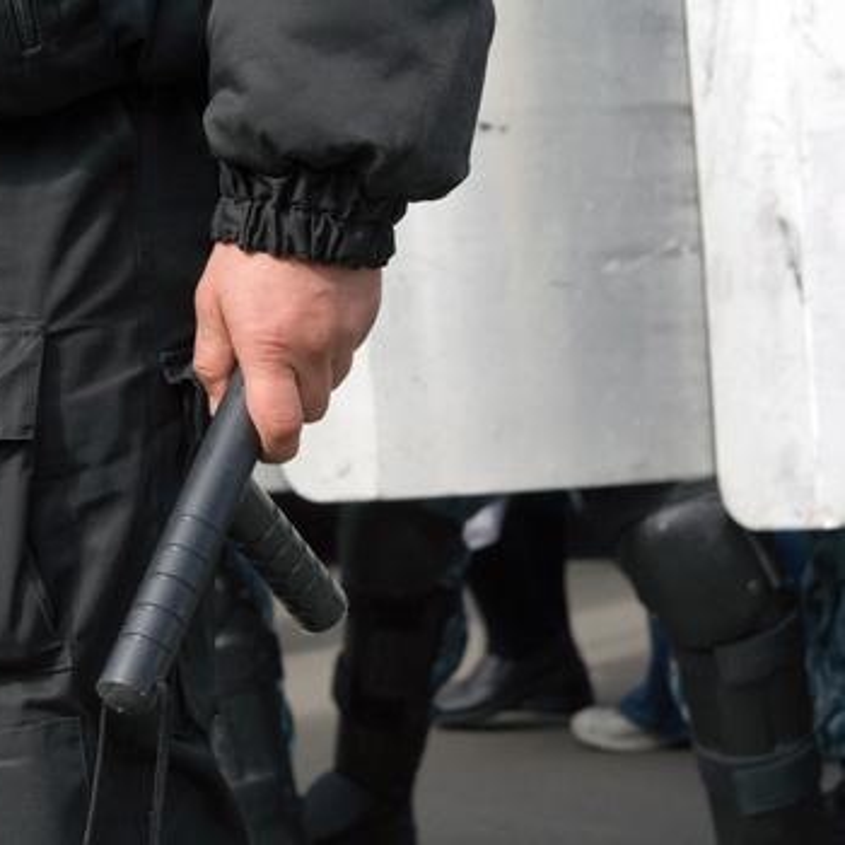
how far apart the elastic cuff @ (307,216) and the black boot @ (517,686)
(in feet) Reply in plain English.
A string stretched from the elastic cuff @ (307,216) to the black boot @ (517,686) would measure 6 ft.

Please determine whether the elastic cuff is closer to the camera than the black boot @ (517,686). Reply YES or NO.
YES.

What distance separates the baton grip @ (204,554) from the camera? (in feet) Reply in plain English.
From where the picture was taken, the baton grip @ (204,554) is about 4 ft away.

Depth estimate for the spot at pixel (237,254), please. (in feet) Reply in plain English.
Looking through the camera, the spot at pixel (237,254) is about 5 ft away.

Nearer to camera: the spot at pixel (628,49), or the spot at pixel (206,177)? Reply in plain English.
Between the spot at pixel (628,49) and the spot at pixel (206,177), the one more in the foreground is the spot at pixel (206,177).

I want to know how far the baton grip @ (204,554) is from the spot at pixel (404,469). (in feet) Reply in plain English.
The distance of the baton grip @ (204,554) from the spot at pixel (404,469) is about 3 ft.

